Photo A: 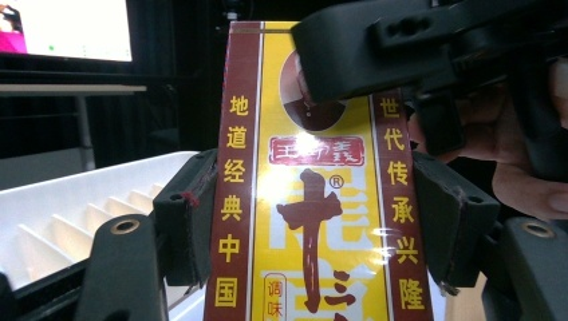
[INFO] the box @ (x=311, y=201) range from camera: 9 centimetres.
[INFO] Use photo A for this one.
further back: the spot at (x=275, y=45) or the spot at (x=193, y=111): The spot at (x=193, y=111).
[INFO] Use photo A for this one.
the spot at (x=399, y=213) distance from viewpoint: 9 centimetres.
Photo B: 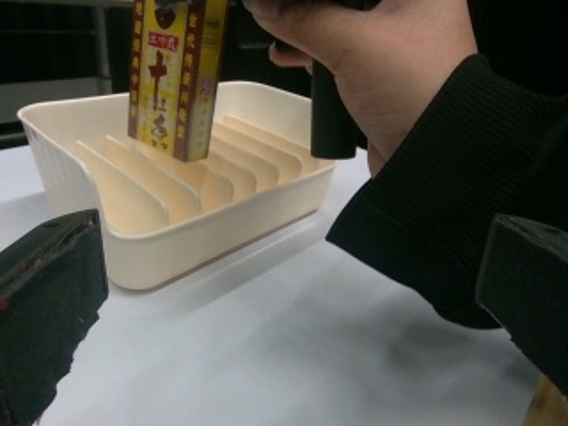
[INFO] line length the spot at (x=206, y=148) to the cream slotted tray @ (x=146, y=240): 8 centimetres.
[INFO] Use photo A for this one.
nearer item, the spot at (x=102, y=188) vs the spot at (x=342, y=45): The spot at (x=342, y=45).
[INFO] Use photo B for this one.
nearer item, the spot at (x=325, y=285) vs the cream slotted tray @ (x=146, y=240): The cream slotted tray @ (x=146, y=240).
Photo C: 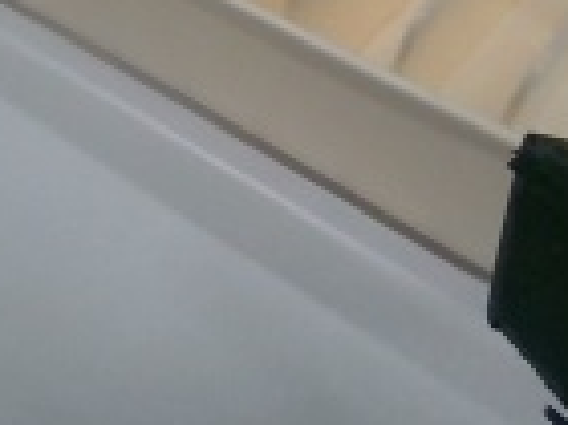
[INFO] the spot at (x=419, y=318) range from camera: 22 centimetres.
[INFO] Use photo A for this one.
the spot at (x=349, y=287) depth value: 8 centimetres.
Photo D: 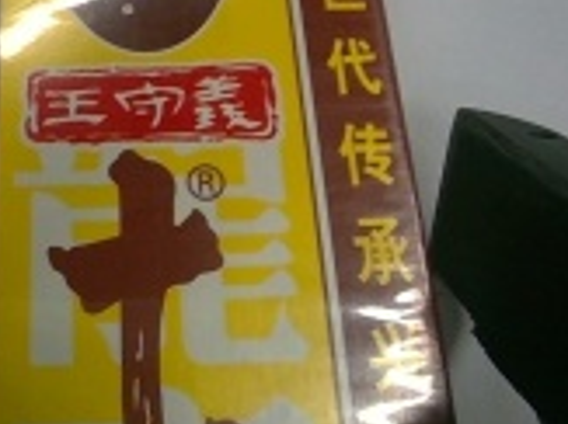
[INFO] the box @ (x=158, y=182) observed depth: 8 centimetres.
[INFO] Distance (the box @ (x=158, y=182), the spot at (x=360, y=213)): 2 centimetres.
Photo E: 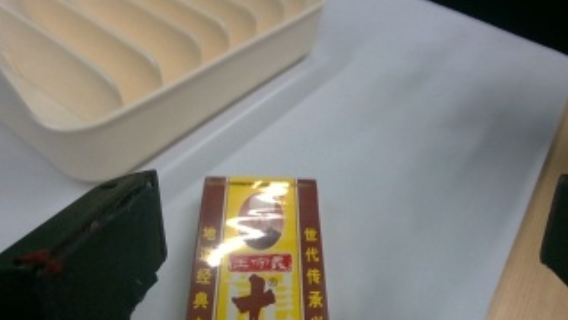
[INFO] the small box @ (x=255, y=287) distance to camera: 17 centimetres.
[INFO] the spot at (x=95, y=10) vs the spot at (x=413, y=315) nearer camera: The spot at (x=413, y=315).
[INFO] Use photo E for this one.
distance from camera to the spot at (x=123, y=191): 8 centimetres.
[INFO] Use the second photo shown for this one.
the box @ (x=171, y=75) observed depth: 24 centimetres.
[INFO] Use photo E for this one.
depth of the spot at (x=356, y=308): 19 centimetres.
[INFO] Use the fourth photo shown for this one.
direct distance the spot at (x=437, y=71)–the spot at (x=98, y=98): 6 centimetres.
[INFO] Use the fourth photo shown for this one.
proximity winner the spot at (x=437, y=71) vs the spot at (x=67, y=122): The spot at (x=67, y=122).
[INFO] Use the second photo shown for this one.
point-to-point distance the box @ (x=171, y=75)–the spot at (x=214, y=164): 8 centimetres.
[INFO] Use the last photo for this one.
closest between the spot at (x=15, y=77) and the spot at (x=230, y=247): The spot at (x=230, y=247).
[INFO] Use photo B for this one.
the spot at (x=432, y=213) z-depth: 16 centimetres.
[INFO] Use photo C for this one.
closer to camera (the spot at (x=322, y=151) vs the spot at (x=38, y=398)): The spot at (x=38, y=398).
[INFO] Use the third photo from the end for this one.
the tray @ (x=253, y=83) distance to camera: 22 centimetres.
